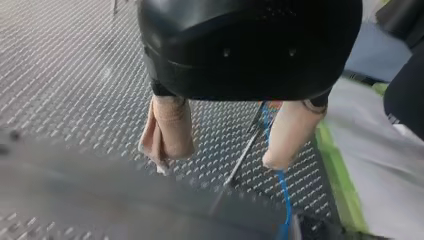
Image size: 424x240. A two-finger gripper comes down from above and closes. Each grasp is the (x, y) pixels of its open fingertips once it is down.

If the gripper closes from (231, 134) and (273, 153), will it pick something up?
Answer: No

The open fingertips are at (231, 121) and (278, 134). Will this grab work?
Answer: Yes

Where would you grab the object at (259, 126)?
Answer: [[243, 119], [271, 135]]

